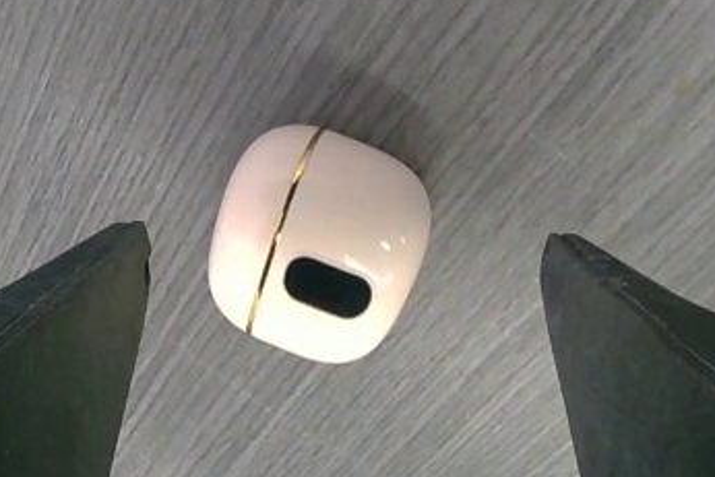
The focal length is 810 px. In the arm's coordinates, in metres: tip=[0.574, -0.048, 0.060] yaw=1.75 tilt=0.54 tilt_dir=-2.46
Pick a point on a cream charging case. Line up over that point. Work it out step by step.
Cream charging case: at (323, 224)
Spot straight below the gripper: (362, 215)
Gap right in the image ≈ -0.007 m
Gap up in the image ≈ -0.002 m
Image right, in the arm's axes = (cos(yaw), sin(yaw)) = (cos(1.75), sin(1.75)) = (-0.178, 0.984)
Image up, in the arm's axes = (-sin(yaw), cos(yaw)) = (-0.984, -0.178)
Move = gap right × image right + gap up × image up = -0.007 × (-0.178, 0.984) + (-0.002) × (-0.984, -0.178) = (0.003, -0.007) m
Goal = tip + move = (0.574, -0.048) + (0.003, -0.007) = (0.577, -0.055) m
Length of the move = √(0.003² + (-0.007)²) = 0.008 m
Lined up before moving (within 0.02 m)? 0.008 < 0.02, so yes
